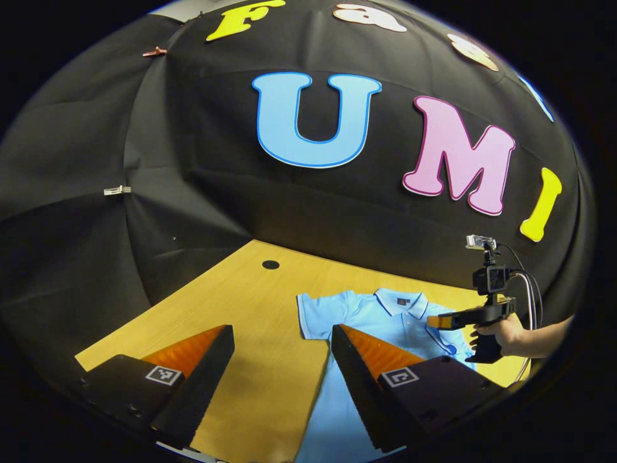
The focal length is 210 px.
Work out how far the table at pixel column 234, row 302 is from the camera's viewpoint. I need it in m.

0.425

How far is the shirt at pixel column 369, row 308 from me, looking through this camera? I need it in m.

0.470

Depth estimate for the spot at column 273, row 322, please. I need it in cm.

39.2

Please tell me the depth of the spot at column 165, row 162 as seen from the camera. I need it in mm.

520

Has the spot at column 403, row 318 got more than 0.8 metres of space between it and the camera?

No.

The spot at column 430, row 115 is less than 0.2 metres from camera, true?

No.

